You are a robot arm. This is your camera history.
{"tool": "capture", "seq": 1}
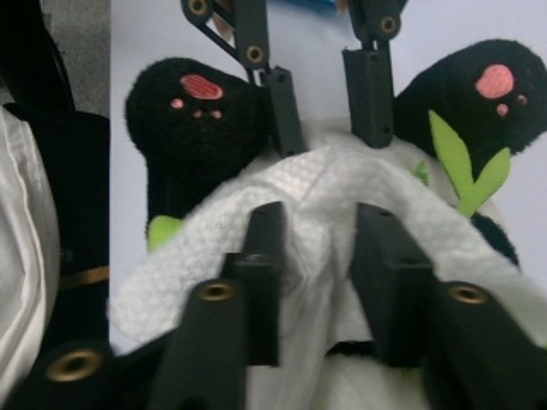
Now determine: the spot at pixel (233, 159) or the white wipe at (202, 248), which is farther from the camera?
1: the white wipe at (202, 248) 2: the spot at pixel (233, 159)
2: the spot at pixel (233, 159)
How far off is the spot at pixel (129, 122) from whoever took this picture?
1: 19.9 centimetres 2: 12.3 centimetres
2: 12.3 centimetres
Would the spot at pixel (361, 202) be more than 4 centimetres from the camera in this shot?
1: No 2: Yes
2: Yes
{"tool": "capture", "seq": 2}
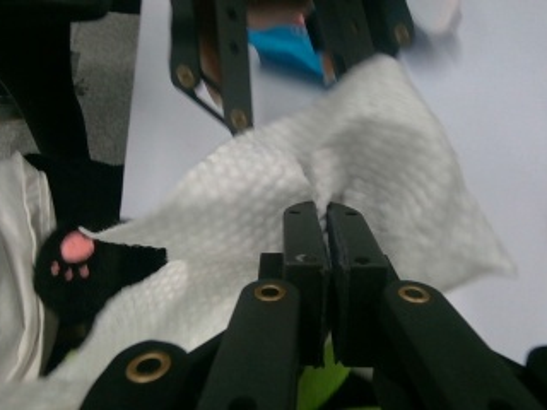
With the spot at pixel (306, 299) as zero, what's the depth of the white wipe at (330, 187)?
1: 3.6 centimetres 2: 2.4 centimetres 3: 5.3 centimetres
1: 3.6 centimetres
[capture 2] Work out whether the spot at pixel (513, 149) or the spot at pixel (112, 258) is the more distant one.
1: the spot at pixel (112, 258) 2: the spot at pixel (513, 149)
2: the spot at pixel (513, 149)
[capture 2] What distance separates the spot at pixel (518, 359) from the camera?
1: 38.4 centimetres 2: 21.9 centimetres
2: 21.9 centimetres
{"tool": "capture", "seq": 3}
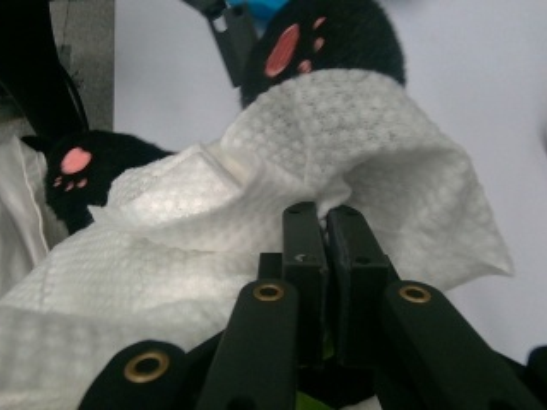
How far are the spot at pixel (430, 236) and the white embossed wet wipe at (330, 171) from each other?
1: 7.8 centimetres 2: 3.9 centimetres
2: 3.9 centimetres
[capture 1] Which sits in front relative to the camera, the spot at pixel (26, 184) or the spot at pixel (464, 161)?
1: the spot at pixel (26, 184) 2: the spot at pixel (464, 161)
2: the spot at pixel (464, 161)
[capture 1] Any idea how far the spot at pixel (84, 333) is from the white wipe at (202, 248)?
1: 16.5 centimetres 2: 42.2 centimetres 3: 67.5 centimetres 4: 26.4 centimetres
4: 26.4 centimetres
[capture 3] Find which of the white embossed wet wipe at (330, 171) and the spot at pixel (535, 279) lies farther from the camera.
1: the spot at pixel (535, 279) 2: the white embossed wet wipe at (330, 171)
1: the spot at pixel (535, 279)
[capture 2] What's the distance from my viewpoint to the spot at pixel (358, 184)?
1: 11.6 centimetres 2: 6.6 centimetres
1: 11.6 centimetres
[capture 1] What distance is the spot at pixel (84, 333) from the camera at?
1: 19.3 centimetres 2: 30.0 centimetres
2: 30.0 centimetres
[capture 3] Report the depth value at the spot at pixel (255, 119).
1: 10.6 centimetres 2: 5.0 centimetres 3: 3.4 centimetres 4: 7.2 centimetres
1: 10.6 centimetres
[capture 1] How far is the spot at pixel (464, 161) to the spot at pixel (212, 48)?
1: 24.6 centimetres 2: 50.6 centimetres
1: 24.6 centimetres
